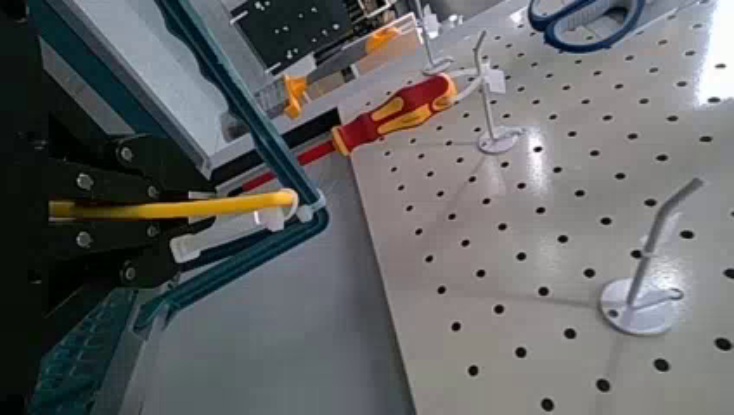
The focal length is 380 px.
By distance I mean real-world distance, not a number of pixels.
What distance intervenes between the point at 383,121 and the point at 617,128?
0.589ft

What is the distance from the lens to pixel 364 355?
283 mm

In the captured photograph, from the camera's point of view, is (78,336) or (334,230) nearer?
(78,336)

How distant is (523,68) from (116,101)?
14.75 inches

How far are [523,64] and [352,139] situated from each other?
22.2cm

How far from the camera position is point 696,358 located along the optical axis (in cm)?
17.8

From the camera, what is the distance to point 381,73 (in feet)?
1.710

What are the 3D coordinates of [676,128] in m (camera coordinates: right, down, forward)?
(0.218, -0.058, 0.264)

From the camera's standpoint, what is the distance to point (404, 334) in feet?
0.817

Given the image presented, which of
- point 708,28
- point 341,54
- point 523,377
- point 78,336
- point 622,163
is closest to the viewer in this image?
point 523,377

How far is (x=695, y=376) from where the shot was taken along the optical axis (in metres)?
0.174

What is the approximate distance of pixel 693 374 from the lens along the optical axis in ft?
0.574

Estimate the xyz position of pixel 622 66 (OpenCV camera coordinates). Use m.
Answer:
(0.223, -0.127, 0.327)

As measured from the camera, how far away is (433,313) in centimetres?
25.0

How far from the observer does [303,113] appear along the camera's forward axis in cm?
53.5

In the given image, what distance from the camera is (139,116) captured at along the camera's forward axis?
0.304 m

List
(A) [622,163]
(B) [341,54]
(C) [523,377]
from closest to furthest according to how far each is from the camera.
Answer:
(C) [523,377] → (A) [622,163] → (B) [341,54]

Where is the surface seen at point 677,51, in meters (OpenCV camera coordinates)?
(0.259, -0.134, 0.311)

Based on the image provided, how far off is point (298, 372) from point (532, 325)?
18.2 centimetres

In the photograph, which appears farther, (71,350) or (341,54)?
(341,54)

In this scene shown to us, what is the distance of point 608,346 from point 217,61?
0.234 m

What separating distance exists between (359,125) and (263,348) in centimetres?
20.9

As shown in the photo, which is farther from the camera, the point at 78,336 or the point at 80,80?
the point at 80,80
